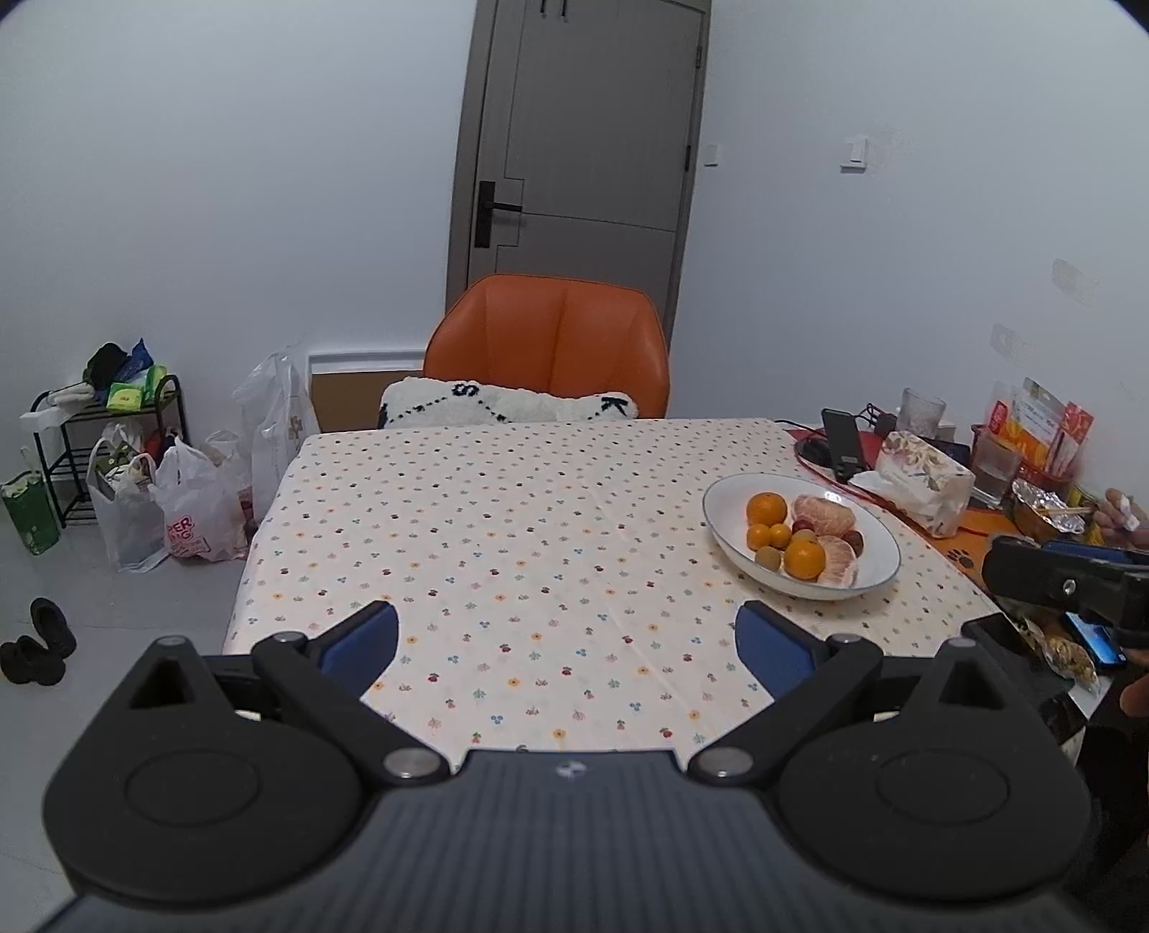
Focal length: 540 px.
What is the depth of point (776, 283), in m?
1.426
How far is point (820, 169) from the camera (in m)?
1.167
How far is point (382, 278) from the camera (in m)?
1.620
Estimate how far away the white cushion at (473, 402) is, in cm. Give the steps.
True size ~ 46.0 cm
Endpoints: (381, 402), (635, 402)
Size in the image = 635 - 381 = 254 px
Depth = focal length * true size / size in the image = 540 * 46.0 / 254 = 97.8 cm
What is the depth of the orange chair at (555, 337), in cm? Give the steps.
True size ~ 43.5 cm
Endpoints: (444, 316), (669, 359)
Size in the image = sqrt((669 - 444)**2 + (359 - 316)**2) = 229 px
Depth = focal length * true size / size in the image = 540 * 43.5 / 229 = 102.6 cm
